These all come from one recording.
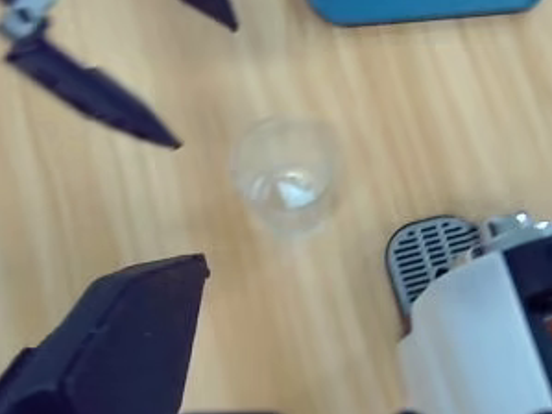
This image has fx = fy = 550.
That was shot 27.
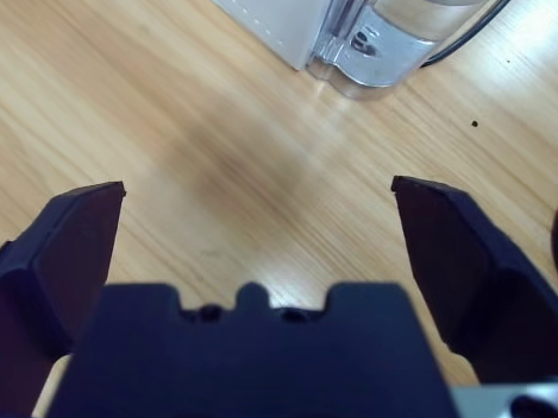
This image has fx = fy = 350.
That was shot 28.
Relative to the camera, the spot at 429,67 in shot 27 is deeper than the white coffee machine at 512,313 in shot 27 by 11.2 inches.
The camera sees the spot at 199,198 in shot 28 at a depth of 10.3 inches.
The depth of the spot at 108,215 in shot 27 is 19.0 inches.
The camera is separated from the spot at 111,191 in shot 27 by 19.2 inches.
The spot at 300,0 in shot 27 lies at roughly 21.3 inches from the camera.
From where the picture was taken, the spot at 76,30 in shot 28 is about 10.4 inches away.
